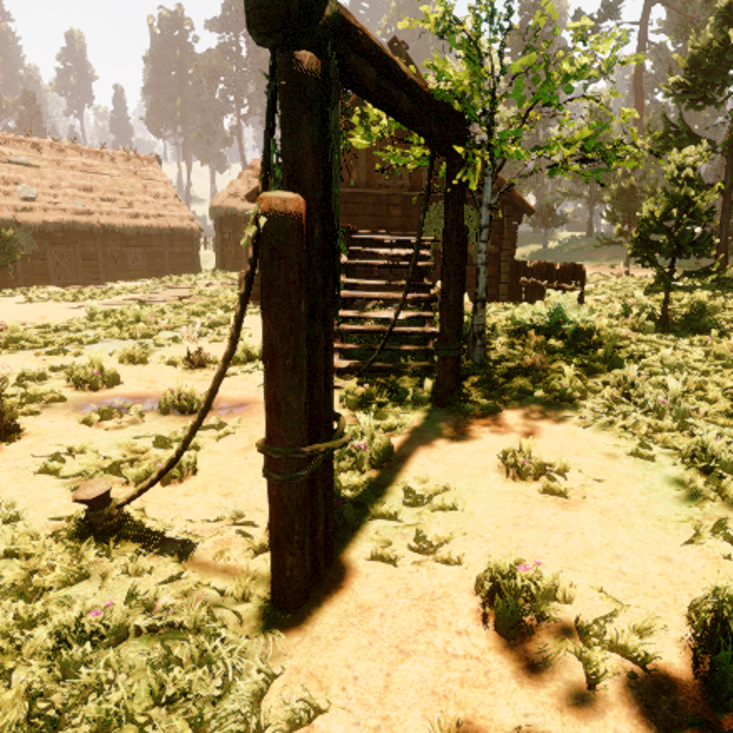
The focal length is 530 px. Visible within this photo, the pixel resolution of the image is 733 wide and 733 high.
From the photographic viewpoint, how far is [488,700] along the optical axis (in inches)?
102

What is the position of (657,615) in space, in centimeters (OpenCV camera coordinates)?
(171, 146, 295)

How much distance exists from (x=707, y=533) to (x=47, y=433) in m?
6.50

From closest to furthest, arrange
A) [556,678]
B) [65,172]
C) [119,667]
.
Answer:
[556,678]
[119,667]
[65,172]

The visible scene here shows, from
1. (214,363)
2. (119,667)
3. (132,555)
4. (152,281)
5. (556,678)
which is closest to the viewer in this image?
(556,678)

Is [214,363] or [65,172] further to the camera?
[65,172]

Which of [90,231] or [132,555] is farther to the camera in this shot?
[90,231]

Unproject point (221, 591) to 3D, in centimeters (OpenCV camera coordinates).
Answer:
(-91, 144, 350)

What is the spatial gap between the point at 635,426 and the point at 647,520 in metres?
1.68

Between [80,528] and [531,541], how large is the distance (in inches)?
131

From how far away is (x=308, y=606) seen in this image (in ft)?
11.1

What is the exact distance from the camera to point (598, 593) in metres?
3.14

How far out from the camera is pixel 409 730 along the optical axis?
251cm

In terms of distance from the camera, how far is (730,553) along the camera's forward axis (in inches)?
133

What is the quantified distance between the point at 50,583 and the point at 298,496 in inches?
66.4

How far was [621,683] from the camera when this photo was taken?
100 inches

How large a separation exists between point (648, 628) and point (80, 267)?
110ft

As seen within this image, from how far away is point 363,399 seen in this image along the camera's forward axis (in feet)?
23.9

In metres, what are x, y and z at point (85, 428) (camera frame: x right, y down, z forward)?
(-3.16, 0.71, 6.47)

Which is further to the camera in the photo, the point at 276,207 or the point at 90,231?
the point at 90,231

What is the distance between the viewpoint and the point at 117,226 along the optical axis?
31.7 meters

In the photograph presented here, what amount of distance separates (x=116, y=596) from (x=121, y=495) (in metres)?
1.47

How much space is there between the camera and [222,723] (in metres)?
2.59
